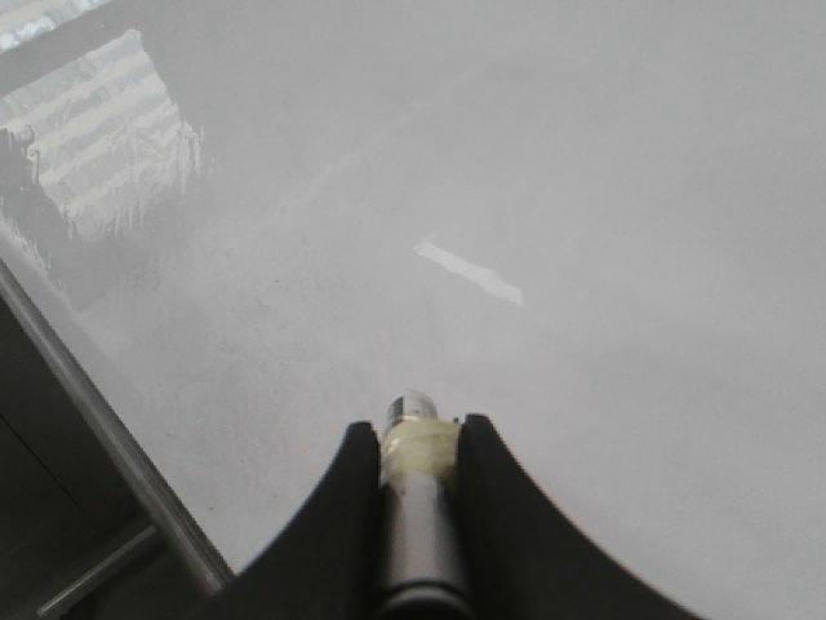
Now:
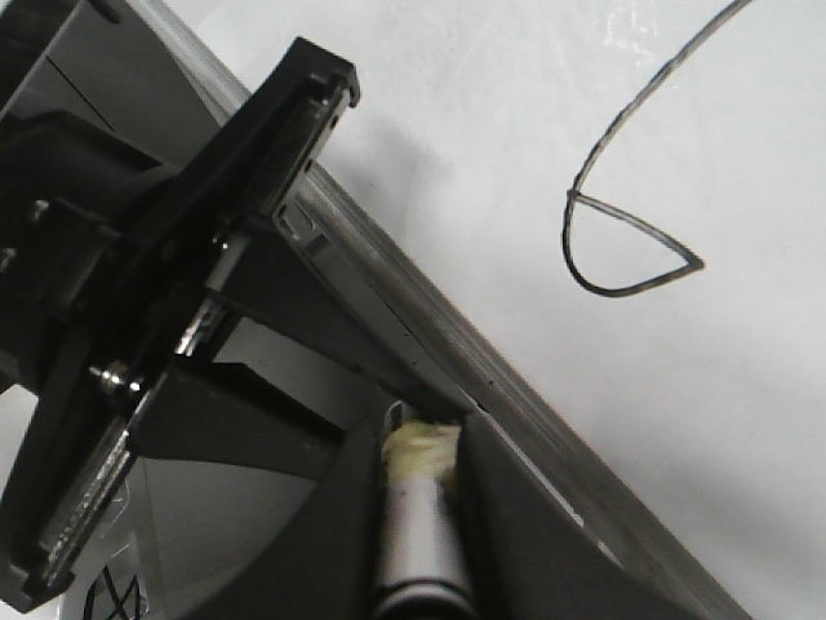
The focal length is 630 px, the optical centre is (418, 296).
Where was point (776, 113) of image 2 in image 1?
hidden
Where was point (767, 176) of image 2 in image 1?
hidden
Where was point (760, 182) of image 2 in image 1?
hidden
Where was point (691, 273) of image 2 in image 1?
hidden
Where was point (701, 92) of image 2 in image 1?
hidden
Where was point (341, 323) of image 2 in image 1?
out of view
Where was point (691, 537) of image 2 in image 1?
out of view
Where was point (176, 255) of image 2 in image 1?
out of view
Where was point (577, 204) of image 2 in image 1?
hidden
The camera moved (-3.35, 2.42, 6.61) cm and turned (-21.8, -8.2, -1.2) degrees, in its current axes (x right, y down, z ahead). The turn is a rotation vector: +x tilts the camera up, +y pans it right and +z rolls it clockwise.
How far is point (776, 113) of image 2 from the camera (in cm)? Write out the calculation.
Match in image 1: hidden, so can't triangulate
Depth ≈ 16.3 cm
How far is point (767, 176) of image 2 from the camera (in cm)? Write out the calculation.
Match in image 1: hidden, so can't triangulate
Depth ≈ 16.6 cm
